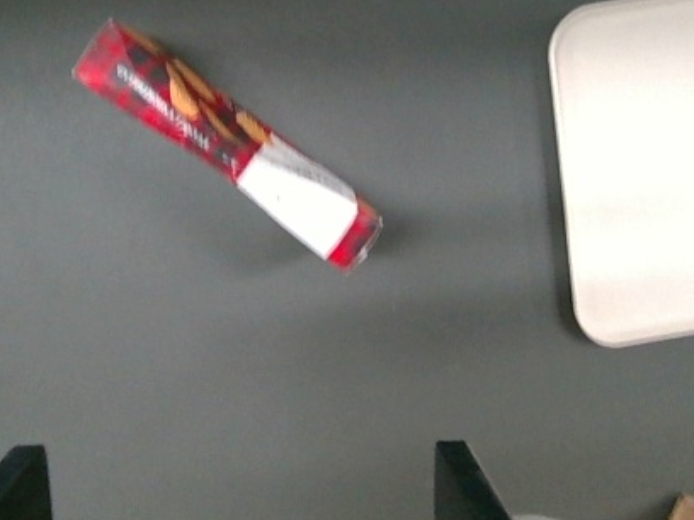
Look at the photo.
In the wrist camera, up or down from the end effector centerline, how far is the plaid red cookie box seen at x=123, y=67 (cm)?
11.5cm up
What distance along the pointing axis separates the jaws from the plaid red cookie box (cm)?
Around 25.8cm
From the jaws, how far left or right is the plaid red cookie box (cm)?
8.5cm to the left
